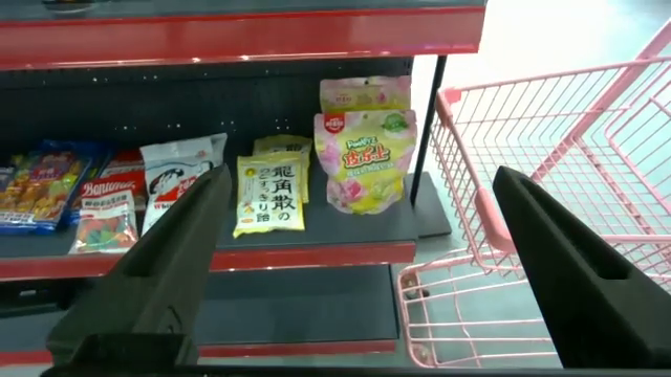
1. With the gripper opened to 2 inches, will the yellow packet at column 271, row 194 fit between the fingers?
No
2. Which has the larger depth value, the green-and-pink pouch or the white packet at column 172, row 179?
The white packet
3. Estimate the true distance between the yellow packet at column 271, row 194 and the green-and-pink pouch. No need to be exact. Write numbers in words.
Eight inches
